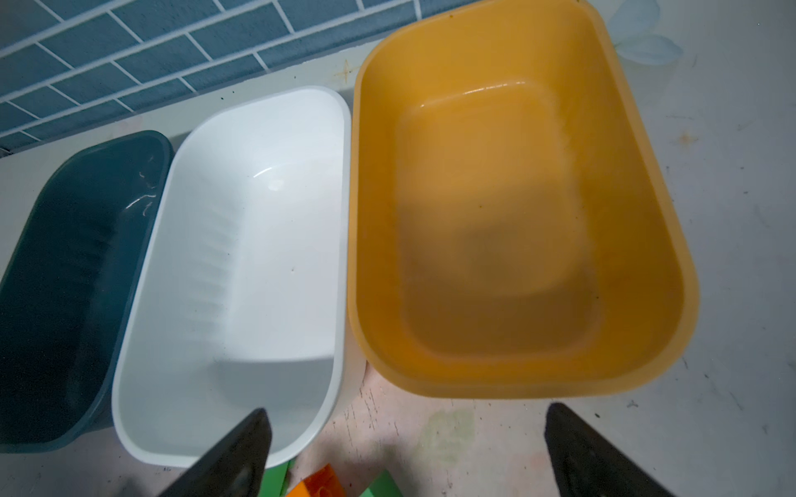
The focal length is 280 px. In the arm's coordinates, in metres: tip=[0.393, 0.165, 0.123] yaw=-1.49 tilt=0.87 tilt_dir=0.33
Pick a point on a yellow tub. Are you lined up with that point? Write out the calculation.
Yellow tub: pixel (516, 215)
Spot straight below the gripper: (445, 395)
Gap right in the picture ≈ 0.061 m
Gap up in the picture ≈ 0.117 m
Picture right, in the arm's axes = (cos(yaw), sin(yaw)) = (cos(-1.49), sin(-1.49)) = (0.081, -0.997)
Picture up, in the arm's axes = (-sin(yaw), cos(yaw)) = (0.997, 0.081)
Move = gap right · picture right + gap up · picture up = 0.061 · (0.081, -0.997) + 0.117 · (0.997, 0.081) = (0.122, -0.051) m
Target = tip + move = (0.393, 0.165) + (0.122, -0.051) = (0.515, 0.114) m
Distance to move = √(0.122² + (-0.051)²) = 0.132 m
Lined up (within 0.02 m)? 0.132 ≥ 0.02, so no
